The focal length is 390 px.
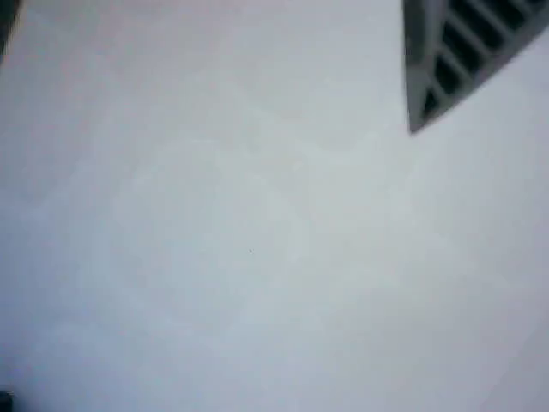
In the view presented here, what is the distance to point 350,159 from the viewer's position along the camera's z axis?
262 mm

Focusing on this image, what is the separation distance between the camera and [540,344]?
261 millimetres

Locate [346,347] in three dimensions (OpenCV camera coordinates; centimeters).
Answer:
(5.3, 9.6, 25.9)

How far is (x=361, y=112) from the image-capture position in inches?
10.33

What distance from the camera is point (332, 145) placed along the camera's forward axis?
262mm

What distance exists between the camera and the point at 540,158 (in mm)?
264

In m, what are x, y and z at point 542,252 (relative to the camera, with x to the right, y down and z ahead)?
(0.187, 0.035, 0.263)

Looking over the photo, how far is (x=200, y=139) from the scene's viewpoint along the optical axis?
0.26 m

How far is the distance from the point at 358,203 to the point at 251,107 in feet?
0.31

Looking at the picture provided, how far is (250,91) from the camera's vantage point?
25.8 cm

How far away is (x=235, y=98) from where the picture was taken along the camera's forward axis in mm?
258

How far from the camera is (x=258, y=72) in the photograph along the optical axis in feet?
0.85

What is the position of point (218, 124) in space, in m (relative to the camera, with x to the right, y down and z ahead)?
(-0.031, -0.050, 0.257)
